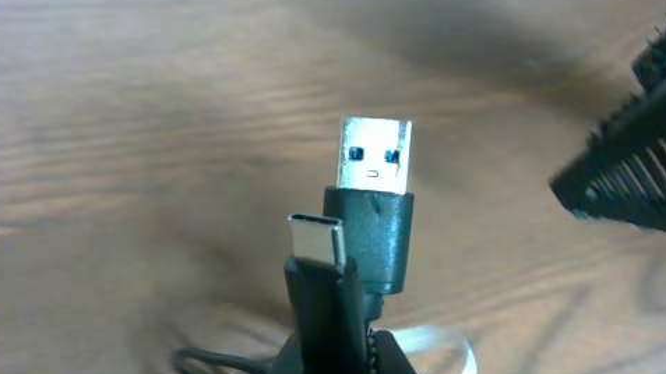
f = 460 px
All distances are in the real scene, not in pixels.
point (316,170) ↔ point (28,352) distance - 23 centimeters
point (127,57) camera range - 40 centimeters
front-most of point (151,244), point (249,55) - point (151,244)
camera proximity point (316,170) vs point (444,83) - point (316,170)
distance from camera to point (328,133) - 40 centimeters
